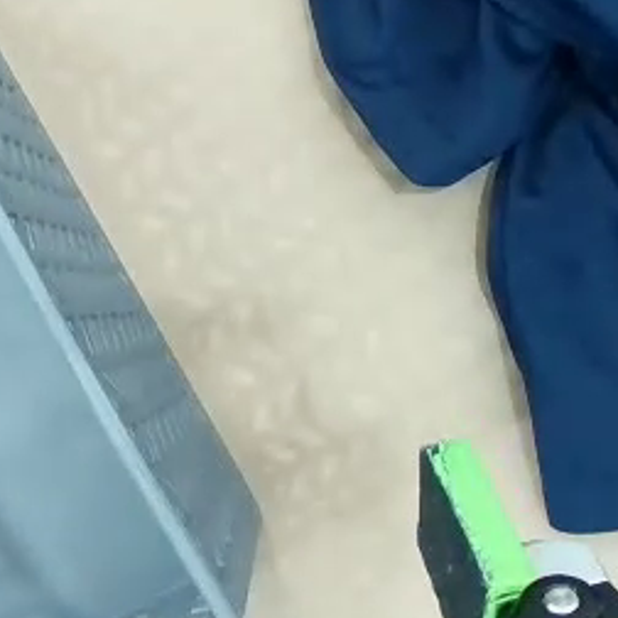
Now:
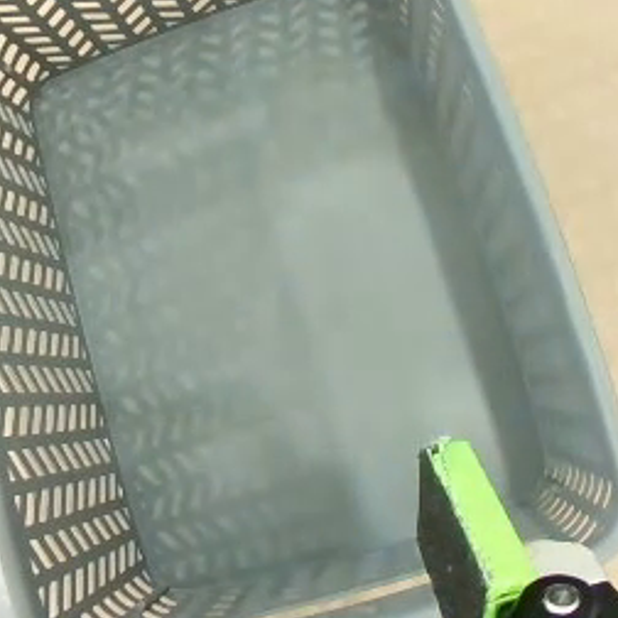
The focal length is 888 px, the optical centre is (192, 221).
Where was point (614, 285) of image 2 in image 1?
[291, 286]
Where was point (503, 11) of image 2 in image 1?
out of view
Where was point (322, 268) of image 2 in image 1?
out of view
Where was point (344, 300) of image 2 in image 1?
out of view
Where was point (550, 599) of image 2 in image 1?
on the gripper
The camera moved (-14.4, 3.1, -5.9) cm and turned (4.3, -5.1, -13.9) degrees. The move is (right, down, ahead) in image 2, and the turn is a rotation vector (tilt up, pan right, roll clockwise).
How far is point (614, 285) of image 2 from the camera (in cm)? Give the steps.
In image 1: (291, 286)
Lens distortion: too large to triangulate
Depth ≈ 39.0 cm
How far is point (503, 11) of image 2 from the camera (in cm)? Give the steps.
In image 1: out of view, so can't triangulate
Depth ≈ 42.8 cm
